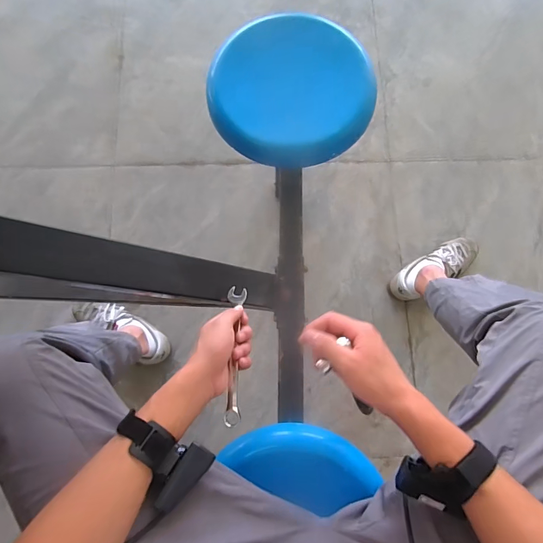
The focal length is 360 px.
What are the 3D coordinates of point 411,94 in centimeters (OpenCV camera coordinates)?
(41.9, -52.8, 107.2)

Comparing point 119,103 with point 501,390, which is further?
point 119,103

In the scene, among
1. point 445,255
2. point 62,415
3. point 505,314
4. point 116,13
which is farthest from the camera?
point 116,13

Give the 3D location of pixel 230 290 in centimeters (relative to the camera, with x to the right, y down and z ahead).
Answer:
(-5.9, 2.7, 52.3)

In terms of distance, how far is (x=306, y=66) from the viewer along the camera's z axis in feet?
2.03

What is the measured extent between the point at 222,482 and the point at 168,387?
0.410 feet

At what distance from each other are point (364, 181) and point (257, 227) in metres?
0.33

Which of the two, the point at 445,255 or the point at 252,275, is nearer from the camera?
the point at 252,275

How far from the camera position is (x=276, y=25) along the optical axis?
62.2 centimetres

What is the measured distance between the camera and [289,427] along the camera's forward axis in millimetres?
524

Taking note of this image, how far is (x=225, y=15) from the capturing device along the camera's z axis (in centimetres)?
117.7

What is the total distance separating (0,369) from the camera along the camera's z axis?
390 mm

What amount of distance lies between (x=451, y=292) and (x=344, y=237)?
1.160 ft

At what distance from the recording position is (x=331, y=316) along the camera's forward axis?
1.308 feet

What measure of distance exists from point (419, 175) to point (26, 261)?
98.7 cm

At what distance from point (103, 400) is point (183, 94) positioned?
1000mm

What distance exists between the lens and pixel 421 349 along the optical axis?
93.8cm

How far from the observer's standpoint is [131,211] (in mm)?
990

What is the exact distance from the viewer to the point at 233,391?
458mm

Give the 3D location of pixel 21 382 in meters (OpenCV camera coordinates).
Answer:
(-0.271, 0.120, 0.389)

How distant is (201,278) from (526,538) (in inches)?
17.19

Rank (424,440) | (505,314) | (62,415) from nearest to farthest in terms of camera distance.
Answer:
(424,440) → (62,415) → (505,314)
